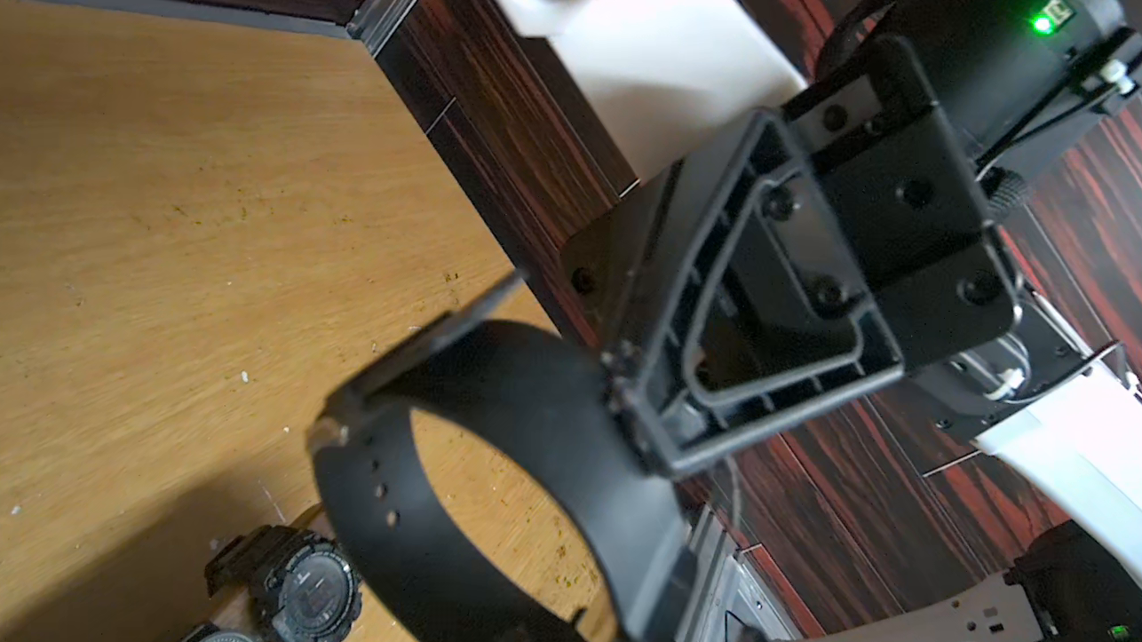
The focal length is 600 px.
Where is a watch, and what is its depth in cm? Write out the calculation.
Pixel: (294, 571)
Endpoints: (238, 537), (347, 634)
Span in the image = √((347 − 238)² + (634 − 537)²) = 146 px
Actual span ≈ 7.4 cm
Depth = focal length × actual span / span in the image = 600 × 7.4 / 146 = 30.4 cm
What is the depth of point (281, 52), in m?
0.62
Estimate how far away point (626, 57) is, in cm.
14.0
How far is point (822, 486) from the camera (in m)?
0.73
